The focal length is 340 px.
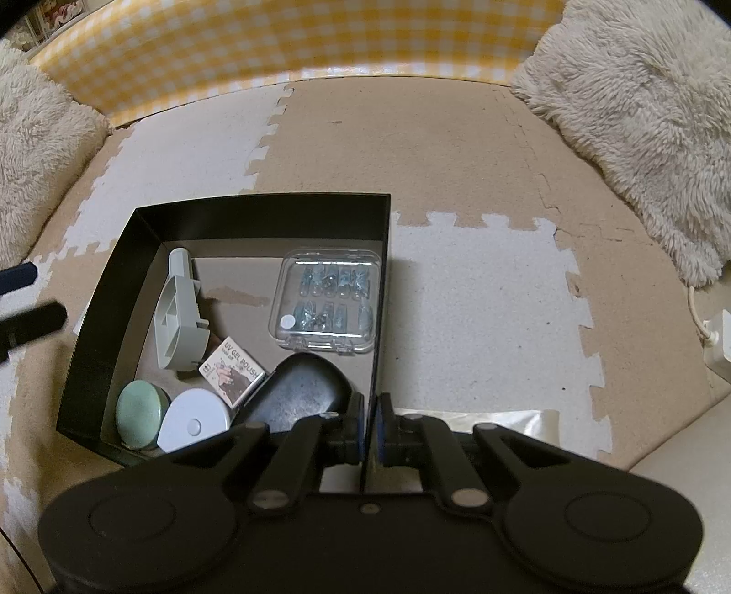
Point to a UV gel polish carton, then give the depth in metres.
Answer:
[232, 377], 0.193 metres

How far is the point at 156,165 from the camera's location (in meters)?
0.34

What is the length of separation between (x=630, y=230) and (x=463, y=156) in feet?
0.62

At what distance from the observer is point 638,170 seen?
0.24 metres

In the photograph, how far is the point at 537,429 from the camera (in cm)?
18.9

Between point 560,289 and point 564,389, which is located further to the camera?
point 560,289

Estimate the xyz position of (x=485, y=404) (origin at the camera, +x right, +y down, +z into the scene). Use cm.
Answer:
(7.1, 5.6, 20.4)

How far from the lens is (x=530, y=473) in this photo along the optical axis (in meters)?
0.06

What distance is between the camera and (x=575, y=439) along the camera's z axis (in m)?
0.19

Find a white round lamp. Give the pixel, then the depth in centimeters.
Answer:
[193, 422], 18.4 centimeters

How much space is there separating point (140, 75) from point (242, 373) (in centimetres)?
52.3

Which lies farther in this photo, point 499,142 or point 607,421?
point 499,142

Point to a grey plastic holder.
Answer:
(175, 315)

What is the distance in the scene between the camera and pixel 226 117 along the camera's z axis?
1.213 ft

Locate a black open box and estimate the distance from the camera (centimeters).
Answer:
[137, 255], 21.6 centimeters

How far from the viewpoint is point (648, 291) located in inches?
9.19

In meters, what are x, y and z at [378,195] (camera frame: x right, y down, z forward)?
(0.003, -0.071, 0.191)

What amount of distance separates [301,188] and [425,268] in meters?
0.14

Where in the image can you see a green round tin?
(140, 413)

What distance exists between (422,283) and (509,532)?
20.8 cm

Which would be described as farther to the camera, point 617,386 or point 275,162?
point 275,162

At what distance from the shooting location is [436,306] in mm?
235
